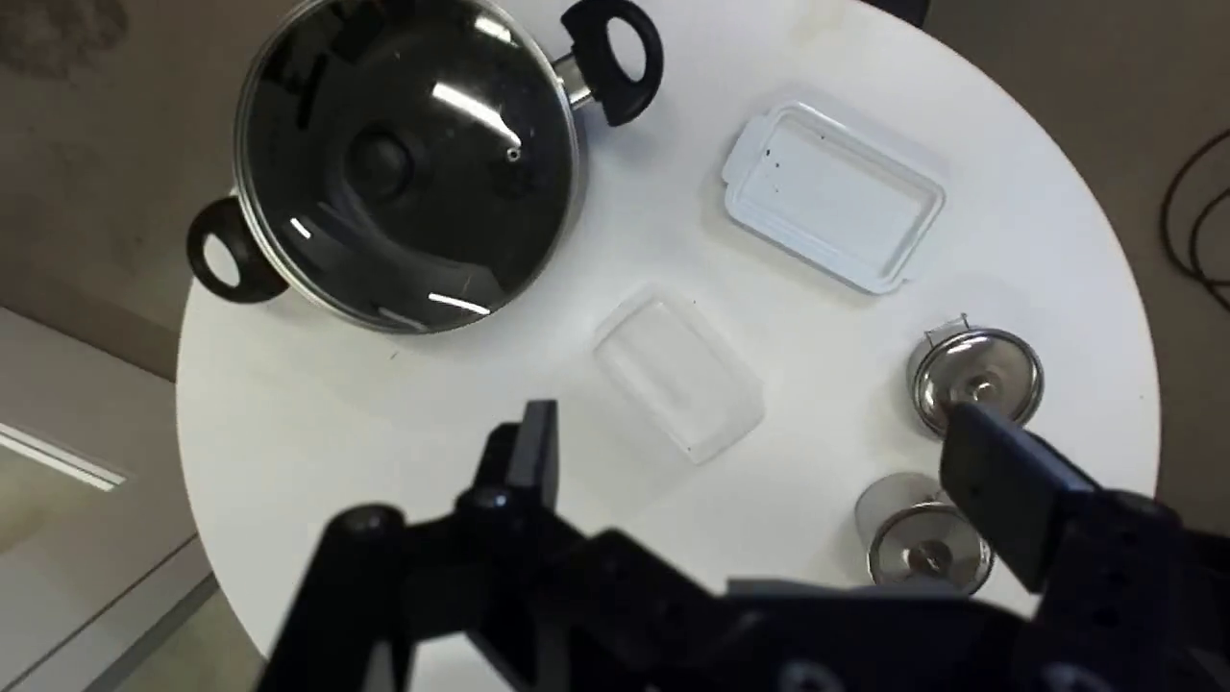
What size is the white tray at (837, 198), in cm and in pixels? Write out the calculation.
Actual span ≈ 17.1 cm
Opposite edges: (735, 142), (918, 245)
Span in pixels = √((918 − 735)² + (245 − 142)²) = 210 px
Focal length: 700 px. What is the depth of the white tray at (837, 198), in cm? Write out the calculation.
Depth = focal length × actual span ÷ span in pixels = 700 × 17.1 ÷ 210 = 57.0 cm
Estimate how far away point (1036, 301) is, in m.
0.581
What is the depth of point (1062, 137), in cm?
126.7
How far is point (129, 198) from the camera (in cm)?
148.0
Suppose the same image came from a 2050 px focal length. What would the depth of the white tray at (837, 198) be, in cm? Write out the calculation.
Depth = focal length × actual span ÷ span in pixels = 2050 × 17.1 ÷ 210 = 166.9 cm
